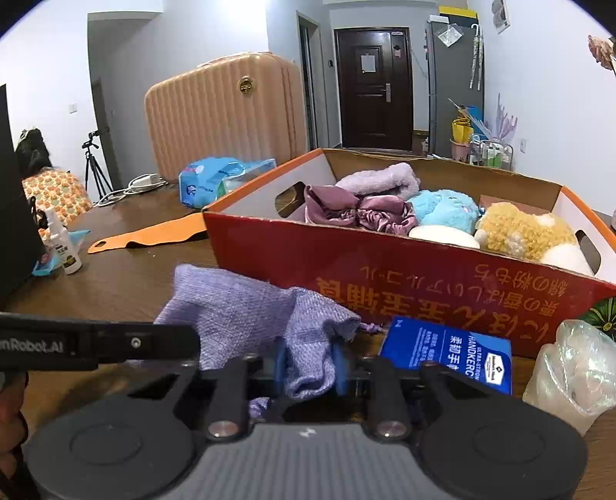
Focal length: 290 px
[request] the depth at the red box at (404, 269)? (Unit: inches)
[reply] The depth is 6 inches.
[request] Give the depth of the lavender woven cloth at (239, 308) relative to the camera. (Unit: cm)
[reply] It's roughly 15 centimetres from the lens.
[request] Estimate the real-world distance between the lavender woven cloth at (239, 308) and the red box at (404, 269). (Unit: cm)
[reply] I get 9 centimetres.
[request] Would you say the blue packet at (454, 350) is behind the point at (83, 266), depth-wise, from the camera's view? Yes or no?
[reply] No
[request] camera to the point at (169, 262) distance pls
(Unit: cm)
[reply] Looks like 28 centimetres.
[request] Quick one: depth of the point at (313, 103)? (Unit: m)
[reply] Maybe 3.31 metres.
